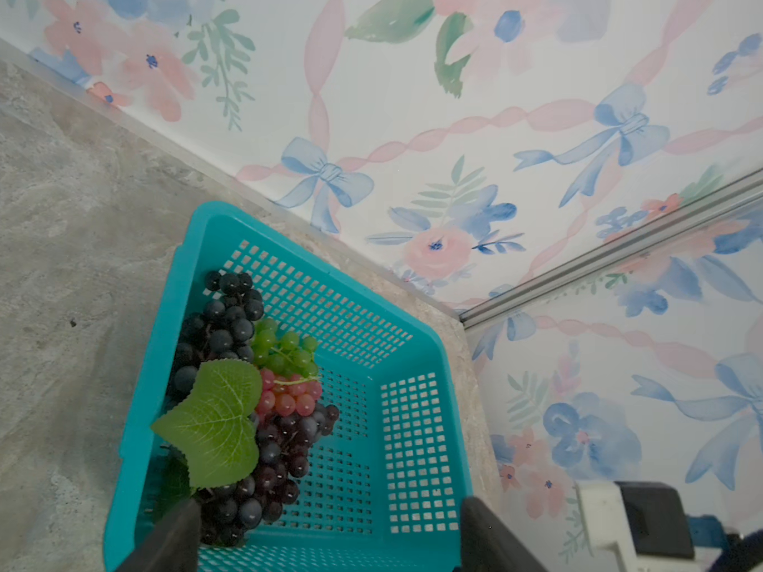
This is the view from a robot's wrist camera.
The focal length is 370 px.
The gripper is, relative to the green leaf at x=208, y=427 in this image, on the right.
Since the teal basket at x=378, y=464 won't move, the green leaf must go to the right in the image to meet it.
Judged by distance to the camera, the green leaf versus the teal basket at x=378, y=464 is closer.
